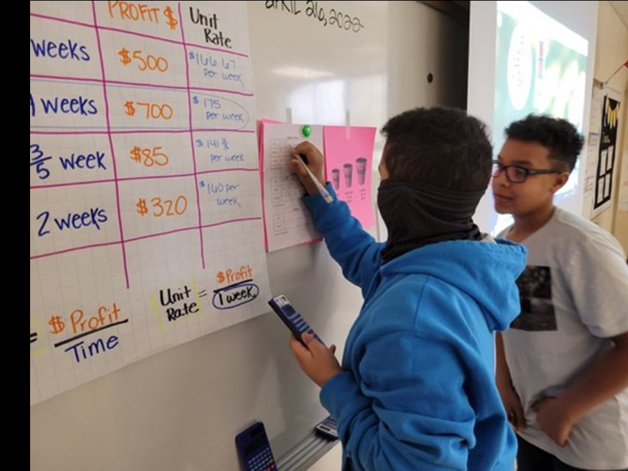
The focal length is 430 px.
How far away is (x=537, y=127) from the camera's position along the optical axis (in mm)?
932

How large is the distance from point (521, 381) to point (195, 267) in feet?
2.68

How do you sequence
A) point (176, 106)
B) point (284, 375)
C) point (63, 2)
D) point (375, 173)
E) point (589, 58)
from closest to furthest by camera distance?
point (63, 2) → point (176, 106) → point (284, 375) → point (375, 173) → point (589, 58)

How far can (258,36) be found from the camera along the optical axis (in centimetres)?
73

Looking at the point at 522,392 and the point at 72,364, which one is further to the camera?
the point at 522,392

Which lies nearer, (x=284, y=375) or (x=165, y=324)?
(x=165, y=324)

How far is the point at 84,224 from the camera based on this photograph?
539 millimetres

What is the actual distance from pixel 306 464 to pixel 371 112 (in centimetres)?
78

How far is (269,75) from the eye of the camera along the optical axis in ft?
2.49

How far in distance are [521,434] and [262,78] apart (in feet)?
3.34

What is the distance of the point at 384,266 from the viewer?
0.63 m

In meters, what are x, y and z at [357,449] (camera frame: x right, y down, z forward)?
(0.06, 0.28, 0.56)

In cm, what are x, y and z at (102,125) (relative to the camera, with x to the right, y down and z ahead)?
(-26, -14, 55)

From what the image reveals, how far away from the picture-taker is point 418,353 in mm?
509

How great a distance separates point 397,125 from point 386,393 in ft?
1.27

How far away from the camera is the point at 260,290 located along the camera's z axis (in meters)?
0.78

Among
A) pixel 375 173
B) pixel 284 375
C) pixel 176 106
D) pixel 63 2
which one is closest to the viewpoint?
pixel 63 2

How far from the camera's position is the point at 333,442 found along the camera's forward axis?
0.94 m

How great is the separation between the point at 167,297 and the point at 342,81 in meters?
0.57

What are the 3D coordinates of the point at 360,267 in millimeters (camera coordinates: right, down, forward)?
(95, 66, 874)

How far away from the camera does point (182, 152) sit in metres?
0.64

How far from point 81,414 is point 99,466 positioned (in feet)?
0.26

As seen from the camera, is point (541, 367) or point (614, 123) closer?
point (541, 367)
